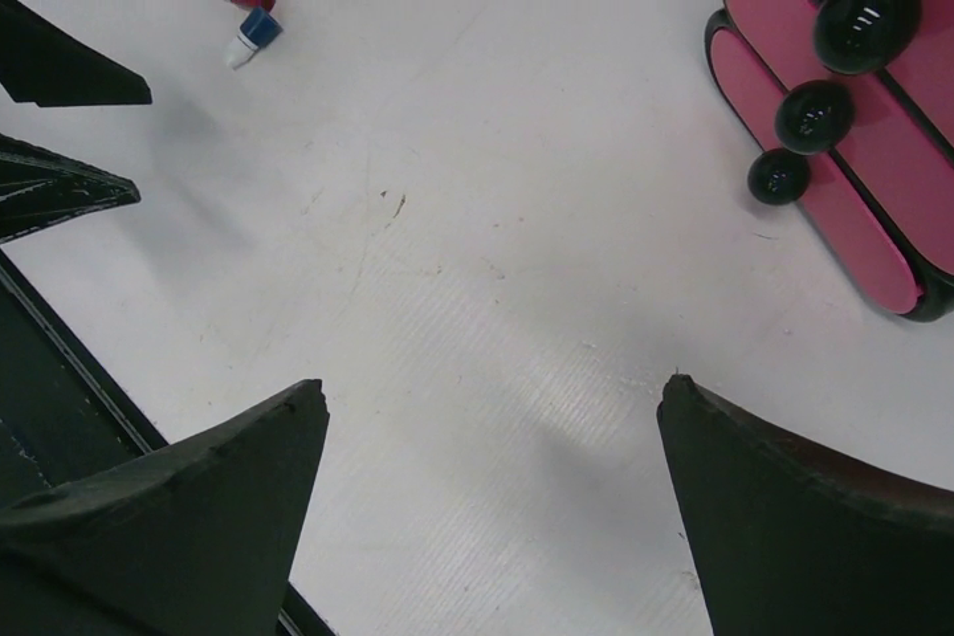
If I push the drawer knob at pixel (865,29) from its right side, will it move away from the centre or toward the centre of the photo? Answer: Toward the centre
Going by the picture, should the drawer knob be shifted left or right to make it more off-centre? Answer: Right
